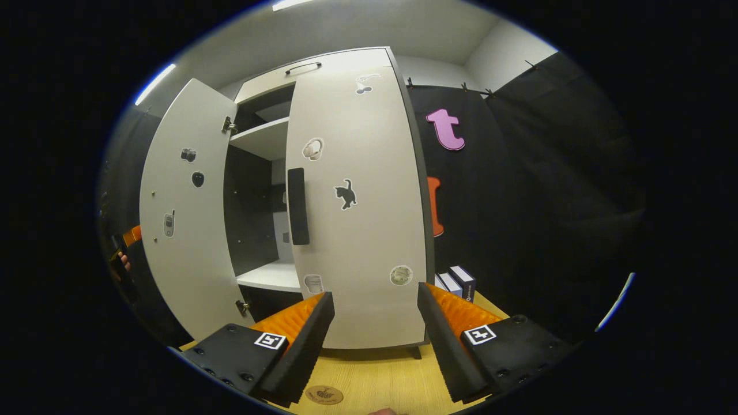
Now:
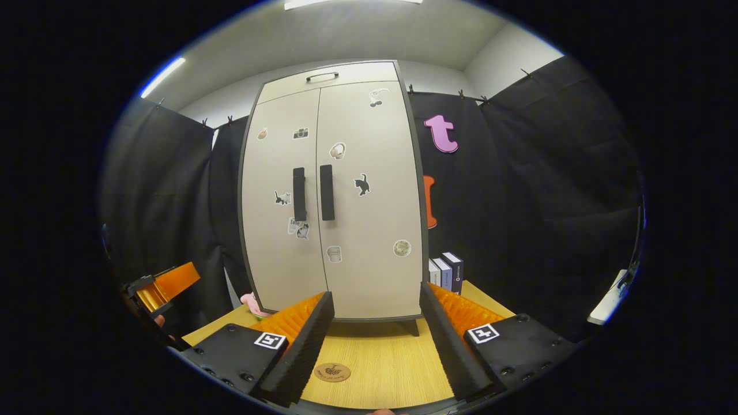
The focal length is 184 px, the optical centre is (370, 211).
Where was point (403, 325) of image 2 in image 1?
[404, 349]
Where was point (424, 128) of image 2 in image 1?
[426, 124]
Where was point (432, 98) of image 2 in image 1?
[433, 92]
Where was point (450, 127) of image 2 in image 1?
[454, 121]
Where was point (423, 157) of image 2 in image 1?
[426, 156]
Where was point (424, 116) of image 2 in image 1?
[425, 110]
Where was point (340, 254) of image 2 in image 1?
[321, 284]
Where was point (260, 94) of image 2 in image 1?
[238, 93]
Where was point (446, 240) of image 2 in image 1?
[455, 250]
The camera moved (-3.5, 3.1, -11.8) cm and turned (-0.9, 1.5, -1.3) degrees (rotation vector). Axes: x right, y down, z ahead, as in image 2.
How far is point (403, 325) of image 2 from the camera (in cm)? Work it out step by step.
In image 1: (404, 349)
Lens distortion: too large to triangulate
Estimated depth ~ 61.9 cm
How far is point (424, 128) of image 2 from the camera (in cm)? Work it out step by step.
In image 1: (426, 124)
Lens distortion: too large to triangulate
Estimated depth ~ 96.4 cm
